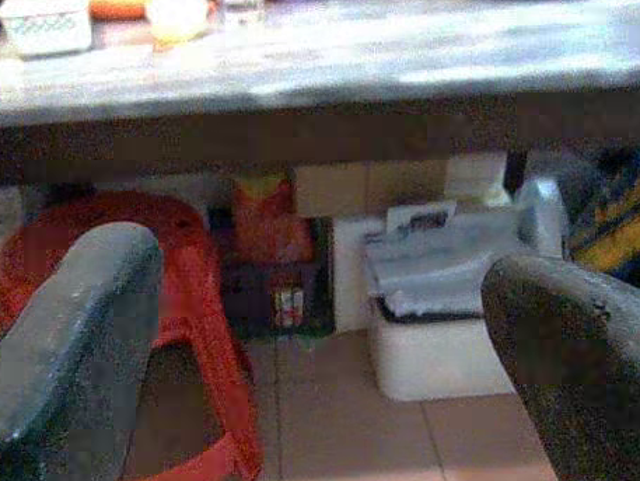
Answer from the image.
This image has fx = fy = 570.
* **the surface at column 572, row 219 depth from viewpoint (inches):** 46.8
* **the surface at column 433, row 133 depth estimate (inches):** 22.1
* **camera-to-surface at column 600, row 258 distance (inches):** 41.8
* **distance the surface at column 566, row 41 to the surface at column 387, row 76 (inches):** 9.4
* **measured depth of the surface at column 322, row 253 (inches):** 46.7
